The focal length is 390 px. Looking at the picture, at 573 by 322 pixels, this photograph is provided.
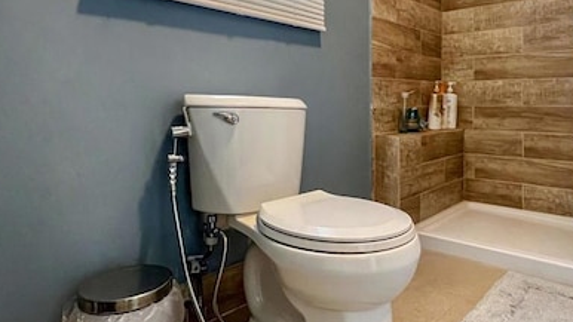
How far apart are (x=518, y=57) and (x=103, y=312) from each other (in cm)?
223

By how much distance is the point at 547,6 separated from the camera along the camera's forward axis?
6.21 ft

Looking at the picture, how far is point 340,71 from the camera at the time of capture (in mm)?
1727

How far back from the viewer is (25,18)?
1014 millimetres

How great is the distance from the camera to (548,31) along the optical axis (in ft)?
6.23

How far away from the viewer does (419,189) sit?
1.96m

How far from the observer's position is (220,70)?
134 cm

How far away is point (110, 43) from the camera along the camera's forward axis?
1.14 meters

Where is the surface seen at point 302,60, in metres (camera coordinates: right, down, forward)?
(0.07, -0.41, 1.57)

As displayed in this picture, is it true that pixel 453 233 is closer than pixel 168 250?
No

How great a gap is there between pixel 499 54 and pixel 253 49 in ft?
5.09

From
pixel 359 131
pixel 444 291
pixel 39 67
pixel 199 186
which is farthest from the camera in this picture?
pixel 359 131

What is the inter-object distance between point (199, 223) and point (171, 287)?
284mm

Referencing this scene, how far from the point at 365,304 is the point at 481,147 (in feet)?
5.68

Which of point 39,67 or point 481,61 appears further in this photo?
point 481,61

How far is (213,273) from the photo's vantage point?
1401 millimetres

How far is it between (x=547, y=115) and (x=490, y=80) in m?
0.38

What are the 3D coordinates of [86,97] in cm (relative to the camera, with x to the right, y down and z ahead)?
(-51, -17, 111)

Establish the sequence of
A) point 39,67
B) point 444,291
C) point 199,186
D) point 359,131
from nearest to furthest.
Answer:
point 39,67 → point 199,186 → point 444,291 → point 359,131

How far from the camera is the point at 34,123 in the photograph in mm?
1047

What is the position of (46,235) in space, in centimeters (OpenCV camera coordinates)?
(-58, 18, 108)

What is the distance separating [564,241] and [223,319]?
1582 mm
